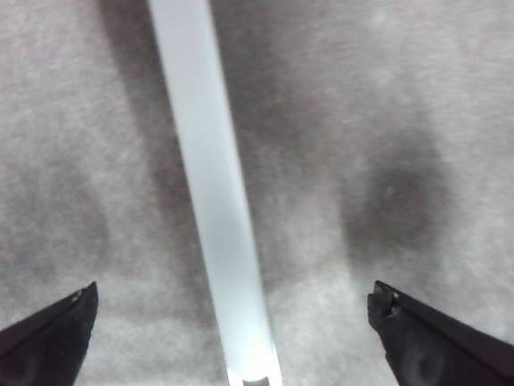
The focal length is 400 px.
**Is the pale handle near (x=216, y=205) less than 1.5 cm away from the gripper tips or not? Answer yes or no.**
no

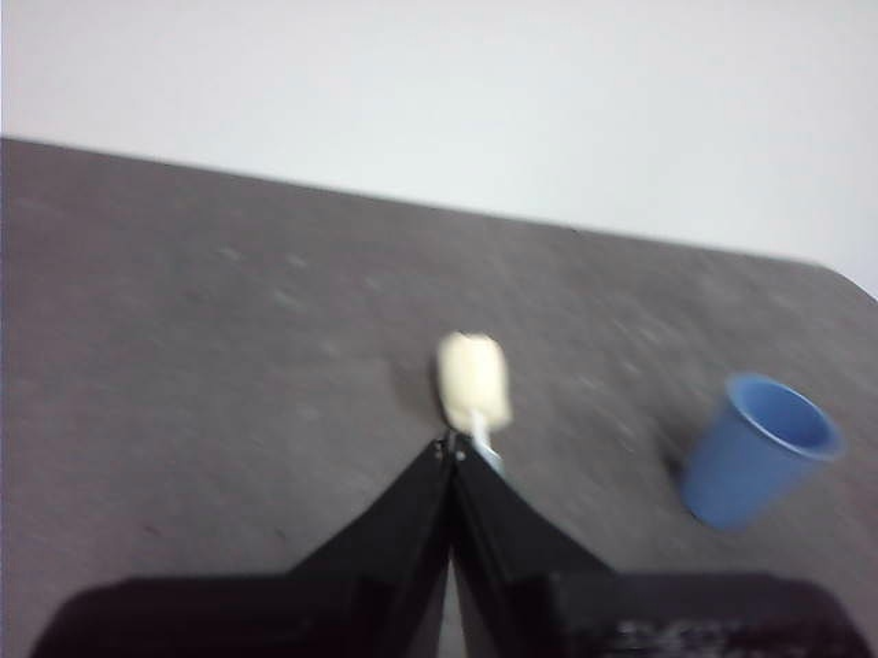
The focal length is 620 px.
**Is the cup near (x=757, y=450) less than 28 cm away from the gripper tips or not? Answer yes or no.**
no

